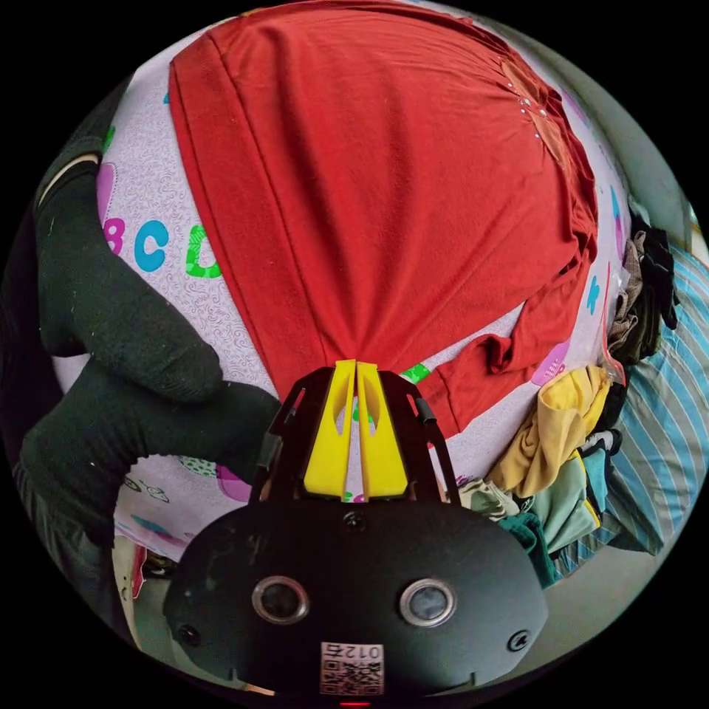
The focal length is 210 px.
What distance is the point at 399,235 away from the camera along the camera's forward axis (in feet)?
0.44

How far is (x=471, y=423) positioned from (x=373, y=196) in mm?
291

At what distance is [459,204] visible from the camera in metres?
0.13

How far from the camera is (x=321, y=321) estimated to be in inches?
5.98

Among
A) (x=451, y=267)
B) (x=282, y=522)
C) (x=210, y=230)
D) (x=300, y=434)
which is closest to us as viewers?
(x=282, y=522)

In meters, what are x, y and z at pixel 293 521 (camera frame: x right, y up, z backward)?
(-0.016, -0.042, -0.043)

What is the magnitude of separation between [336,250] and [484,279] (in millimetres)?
137

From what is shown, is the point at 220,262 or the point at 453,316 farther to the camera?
the point at 453,316

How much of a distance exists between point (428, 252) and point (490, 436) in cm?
31.3

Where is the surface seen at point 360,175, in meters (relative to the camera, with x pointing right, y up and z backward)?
(0.004, 0.129, -0.110)

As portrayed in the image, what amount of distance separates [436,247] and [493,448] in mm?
373

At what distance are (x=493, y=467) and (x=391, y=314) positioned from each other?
452 mm

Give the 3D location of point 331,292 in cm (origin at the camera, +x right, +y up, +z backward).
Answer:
(-1.8, 4.9, -14.5)

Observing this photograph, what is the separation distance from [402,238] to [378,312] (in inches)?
2.39

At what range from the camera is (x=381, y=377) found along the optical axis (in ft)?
0.34

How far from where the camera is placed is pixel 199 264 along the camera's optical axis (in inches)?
4.47

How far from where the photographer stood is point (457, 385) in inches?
8.20

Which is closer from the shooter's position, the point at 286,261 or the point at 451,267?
the point at 286,261

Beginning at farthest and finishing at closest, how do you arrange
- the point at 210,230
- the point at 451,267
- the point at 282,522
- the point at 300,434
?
the point at 451,267 → the point at 210,230 → the point at 300,434 → the point at 282,522

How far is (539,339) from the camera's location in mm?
217

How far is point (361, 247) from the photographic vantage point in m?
0.14

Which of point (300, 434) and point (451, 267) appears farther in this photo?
point (451, 267)

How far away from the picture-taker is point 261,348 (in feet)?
0.50
